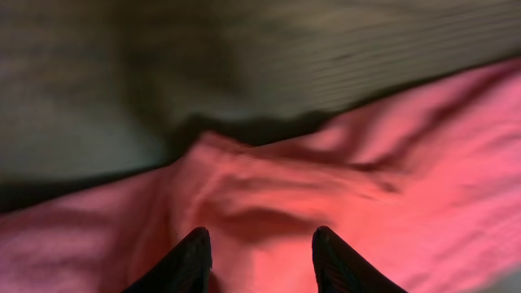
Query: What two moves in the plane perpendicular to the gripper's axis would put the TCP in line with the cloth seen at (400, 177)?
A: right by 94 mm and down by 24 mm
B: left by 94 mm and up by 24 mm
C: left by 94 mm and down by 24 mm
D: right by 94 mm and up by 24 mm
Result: A: right by 94 mm and down by 24 mm
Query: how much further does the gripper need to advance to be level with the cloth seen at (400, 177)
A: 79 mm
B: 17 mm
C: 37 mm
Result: A: 79 mm
